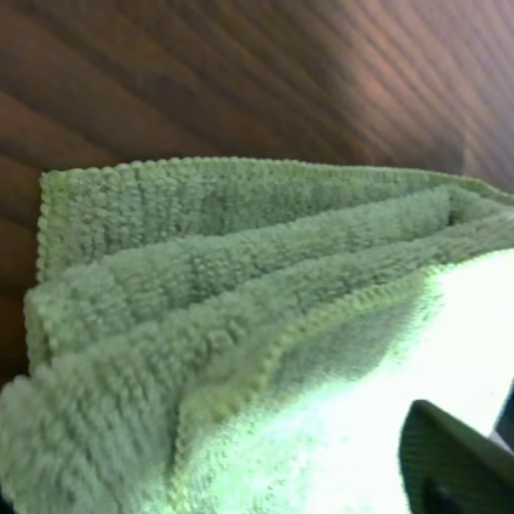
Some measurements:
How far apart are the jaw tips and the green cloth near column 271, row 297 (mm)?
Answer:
31
